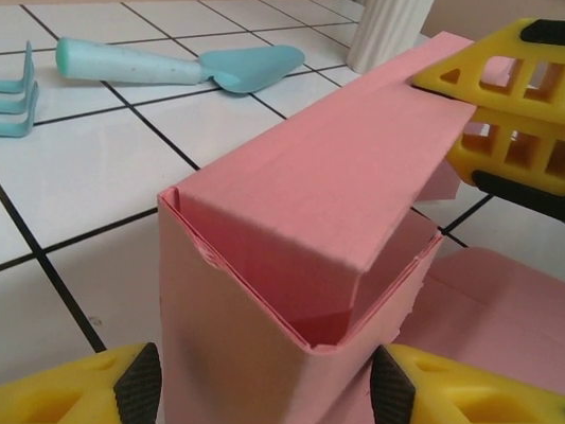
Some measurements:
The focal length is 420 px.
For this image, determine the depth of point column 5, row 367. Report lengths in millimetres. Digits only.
139

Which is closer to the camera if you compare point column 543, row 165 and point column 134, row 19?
point column 543, row 165

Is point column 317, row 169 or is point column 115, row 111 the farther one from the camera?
point column 115, row 111

